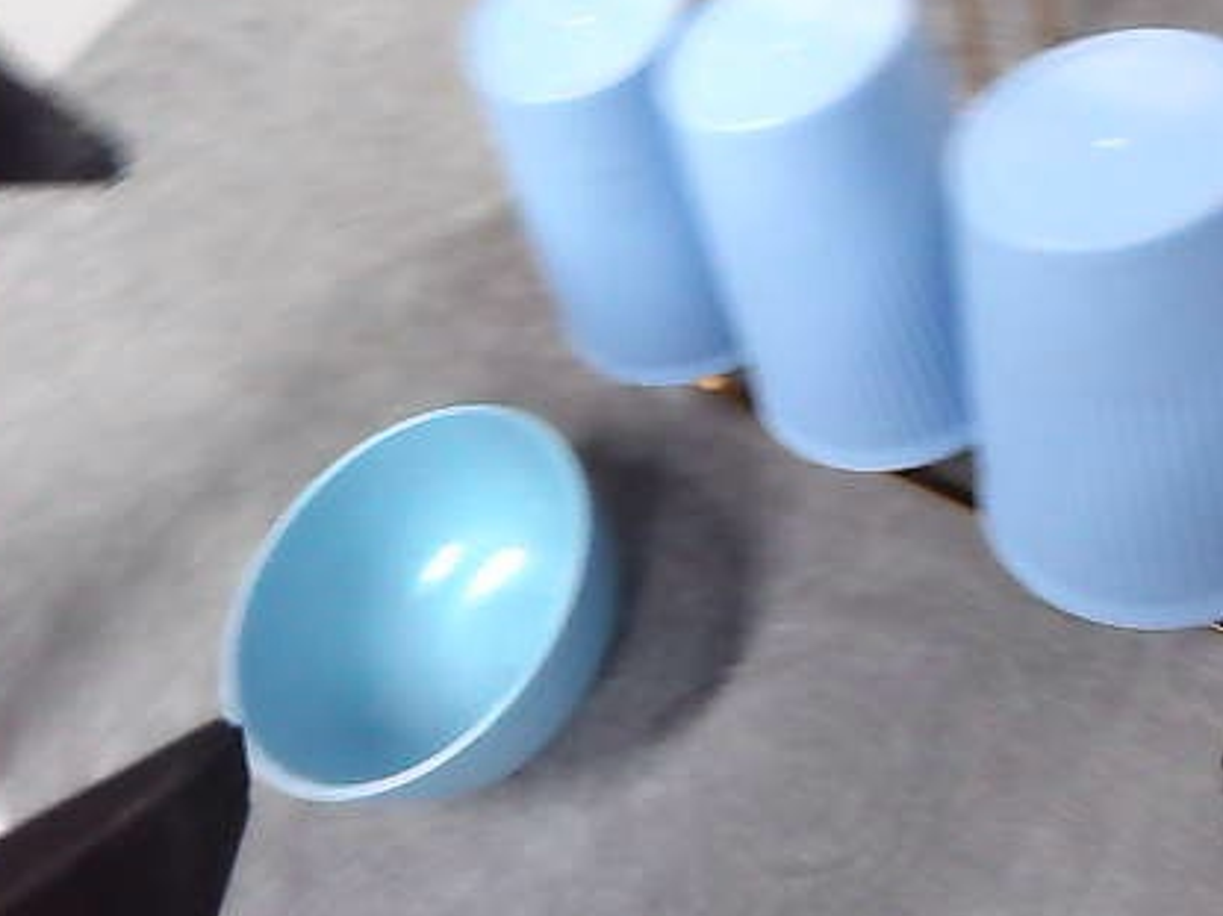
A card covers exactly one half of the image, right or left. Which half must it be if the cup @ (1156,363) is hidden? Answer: right
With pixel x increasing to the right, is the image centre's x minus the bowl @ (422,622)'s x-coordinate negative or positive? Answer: positive
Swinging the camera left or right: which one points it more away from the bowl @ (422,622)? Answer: right
